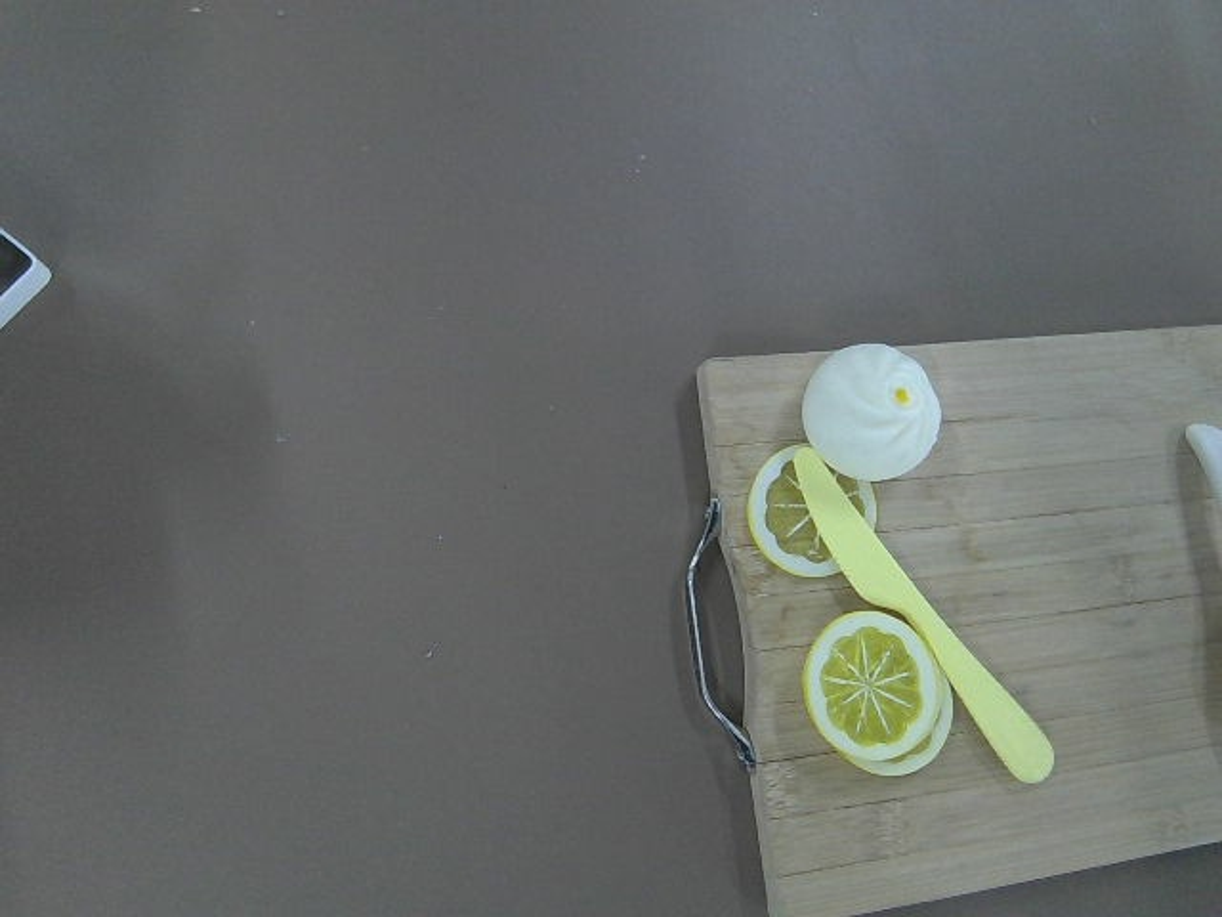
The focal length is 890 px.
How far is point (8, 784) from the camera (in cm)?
33.1
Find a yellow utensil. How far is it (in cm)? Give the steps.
Pixel: (881, 581)
Opposite edges: (796, 473), (1044, 778)
Size in the image = sqrt((1044 - 796)^2 + (778 - 473)^2) = 393 px
Physical size ≈ 16.6 cm
Depth = focal length * physical size / size in the image = 890 * 16.6 / 393 = 37.6 cm
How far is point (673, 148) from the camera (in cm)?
43.1
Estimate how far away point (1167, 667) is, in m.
0.407
